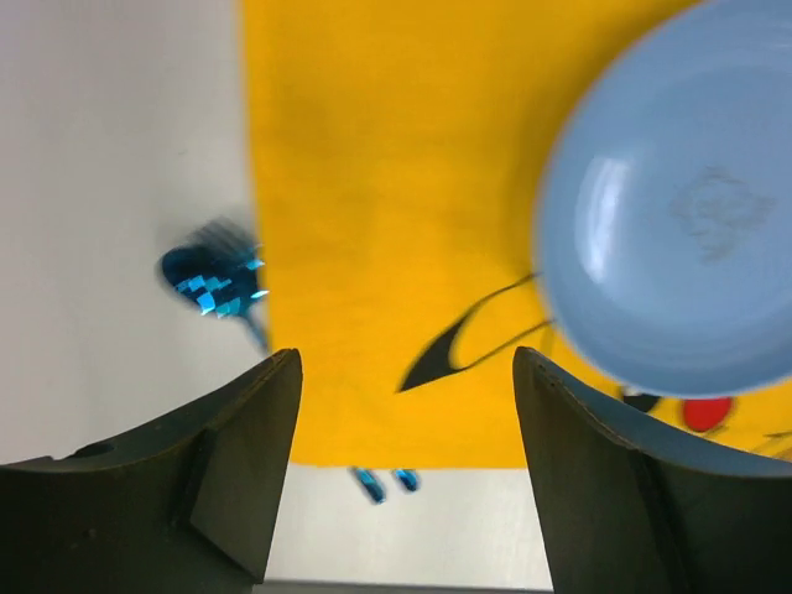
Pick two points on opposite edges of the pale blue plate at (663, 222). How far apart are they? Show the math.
True size ≈ 18.3 cm
Edge pixels: (664, 26), (664, 394)
Apparent size = 394 - 26 = 368 px
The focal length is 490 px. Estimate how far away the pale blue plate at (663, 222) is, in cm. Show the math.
Distance = focal length * true size / apparent size = 490 * 18.3 / 368 = 24.4 cm
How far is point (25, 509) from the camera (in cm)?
4.8
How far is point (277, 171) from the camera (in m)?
0.25
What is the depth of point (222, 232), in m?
0.26
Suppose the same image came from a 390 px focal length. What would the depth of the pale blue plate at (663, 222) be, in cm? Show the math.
Distance = focal length * true size / apparent size = 390 * 18.3 / 368 = 19.4 cm
